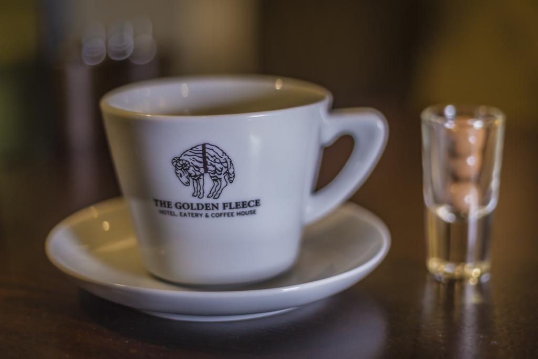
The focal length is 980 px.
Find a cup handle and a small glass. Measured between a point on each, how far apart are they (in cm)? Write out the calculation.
Cup handle: pixel (358, 159), depth: about 43.8 cm
Small glass: pixel (460, 186), depth: about 43.6 cm
Gap across the image: about 4.7 cm
Depth gap = 43.8 - 43.6 = 0.2 cm
Total distance = sqrt(gap across the image^2 + depth gap^2) = sqrt(4.7^2 + 0.2^2) = 4.7 cm
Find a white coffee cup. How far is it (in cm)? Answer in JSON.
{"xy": [229, 170], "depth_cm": 38.9}
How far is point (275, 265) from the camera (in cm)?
41.8
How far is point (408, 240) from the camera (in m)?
0.480
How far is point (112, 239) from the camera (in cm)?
46.2
